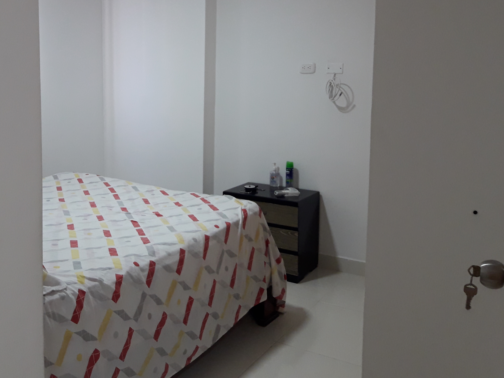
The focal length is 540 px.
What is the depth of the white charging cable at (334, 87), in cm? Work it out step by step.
Opposite edges: (334, 73), (339, 97)
True size ≈ 16.4 cm
Size in the image = sqrt((339 - 334)^2 + (97 - 73)^2) = 25 px
Distance = focal length * true size / size in the image = 540 * 16.4 / 25 = 354.2 cm
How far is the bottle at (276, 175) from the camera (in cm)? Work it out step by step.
Opposite edges: (274, 162), (274, 188)
True size ≈ 18.5 cm
Size in the image = 188 - 162 = 26 px
Distance = focal length * true size / size in the image = 540 * 18.5 / 26 = 384.2 cm
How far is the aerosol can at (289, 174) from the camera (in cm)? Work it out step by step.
Opposite edges: (289, 161), (289, 187)
True size ≈ 18.7 cm
Size in the image = 187 - 161 = 26 px
Distance = focal length * true size / size in the image = 540 * 18.7 / 26 = 388.4 cm
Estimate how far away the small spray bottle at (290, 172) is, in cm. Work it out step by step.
Opposite edges: (289, 161), (289, 187)
True size ≈ 18.6 cm
Size in the image = 187 - 161 = 26 px
Distance = focal length * true size / size in the image = 540 * 18.6 / 26 = 386.3 cm
